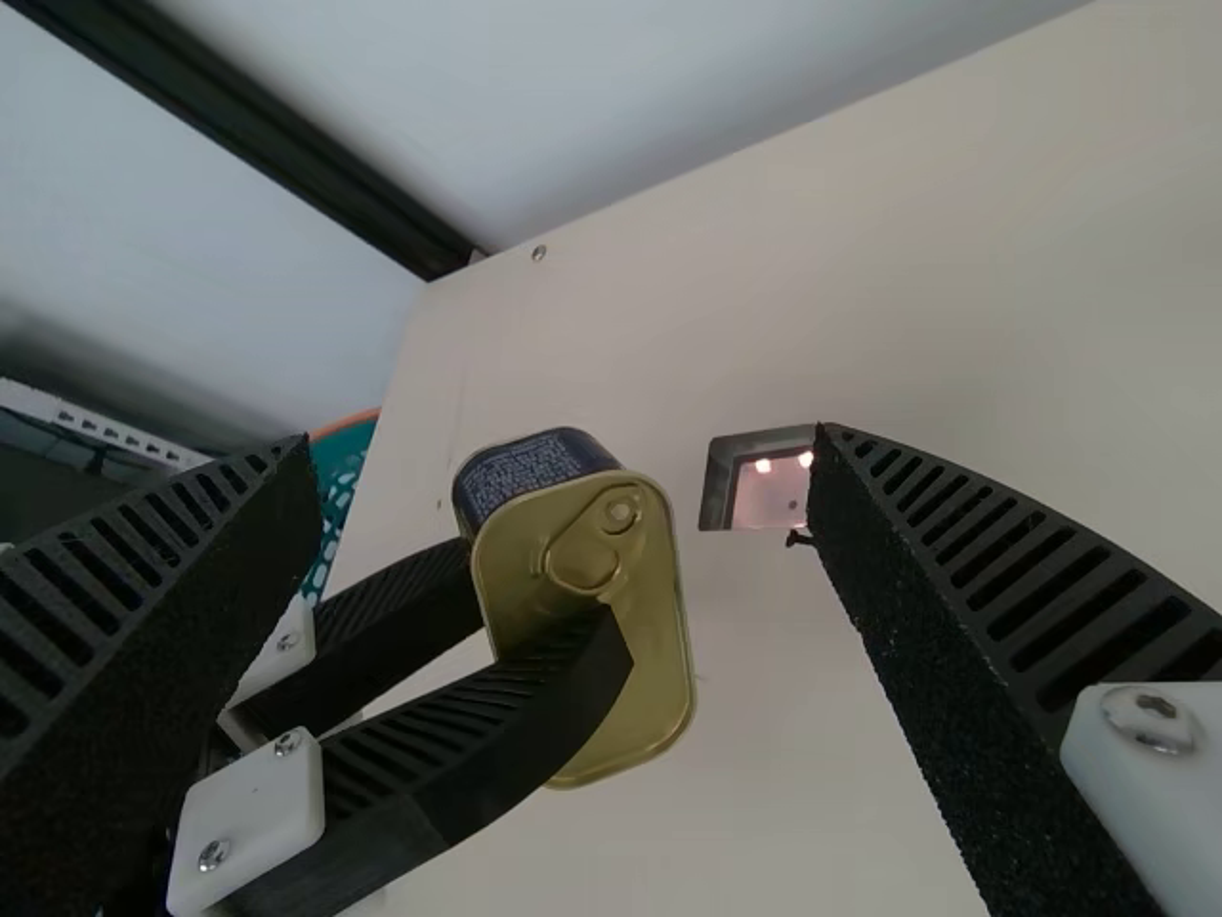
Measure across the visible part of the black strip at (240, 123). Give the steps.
True size: about 5.2 cm
Edge pixels: (226, 146), (263, 91)
Size in pixels = sqrt((263 - 226)^2 + (146 - 91)^2) = 66 px
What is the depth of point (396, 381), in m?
0.67
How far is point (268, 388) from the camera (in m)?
1.08
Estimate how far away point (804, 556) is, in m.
0.34
